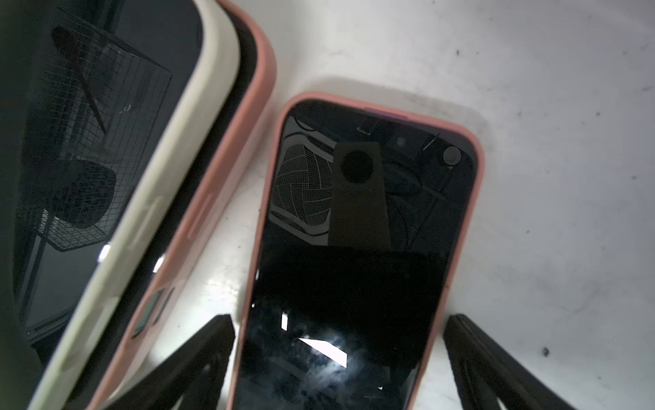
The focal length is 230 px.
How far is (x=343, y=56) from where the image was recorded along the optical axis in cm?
8.5

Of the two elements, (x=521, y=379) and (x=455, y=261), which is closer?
(x=521, y=379)

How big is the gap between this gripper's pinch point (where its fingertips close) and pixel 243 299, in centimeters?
4.2

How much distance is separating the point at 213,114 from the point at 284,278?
6.1 centimetres

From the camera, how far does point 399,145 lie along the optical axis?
3.23 inches

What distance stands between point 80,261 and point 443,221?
119 millimetres

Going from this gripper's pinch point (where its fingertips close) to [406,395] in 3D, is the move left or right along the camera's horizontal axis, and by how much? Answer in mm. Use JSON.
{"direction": "right", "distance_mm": 29}

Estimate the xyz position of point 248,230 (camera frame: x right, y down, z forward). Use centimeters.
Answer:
(-3.6, 1.2, 9.8)

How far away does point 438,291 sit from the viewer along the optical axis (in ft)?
0.29

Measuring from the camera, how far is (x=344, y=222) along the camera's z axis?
88 mm

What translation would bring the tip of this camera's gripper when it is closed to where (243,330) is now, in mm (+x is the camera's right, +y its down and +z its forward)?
(-39, 1, 2)

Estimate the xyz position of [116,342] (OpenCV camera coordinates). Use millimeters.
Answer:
(-69, 42, 73)

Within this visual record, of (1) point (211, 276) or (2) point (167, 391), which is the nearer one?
(2) point (167, 391)

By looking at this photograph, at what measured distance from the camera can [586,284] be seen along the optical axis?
0.09 metres

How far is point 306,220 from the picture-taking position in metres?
0.09

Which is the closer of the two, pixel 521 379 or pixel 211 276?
pixel 521 379

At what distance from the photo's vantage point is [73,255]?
6.9cm

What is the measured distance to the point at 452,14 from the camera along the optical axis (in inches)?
3.26

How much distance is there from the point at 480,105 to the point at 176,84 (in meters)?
0.10

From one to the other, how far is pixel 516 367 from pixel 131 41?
0.14 meters

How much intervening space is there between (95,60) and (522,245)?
0.15 meters

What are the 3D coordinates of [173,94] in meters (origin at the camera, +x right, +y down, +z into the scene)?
(-0.043, -0.027, 0.062)

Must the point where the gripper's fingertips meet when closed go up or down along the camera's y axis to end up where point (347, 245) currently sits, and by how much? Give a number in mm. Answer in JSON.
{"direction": "up", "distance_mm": 35}

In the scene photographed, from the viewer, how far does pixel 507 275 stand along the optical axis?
0.308 feet

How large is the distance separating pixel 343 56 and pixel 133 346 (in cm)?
12.2
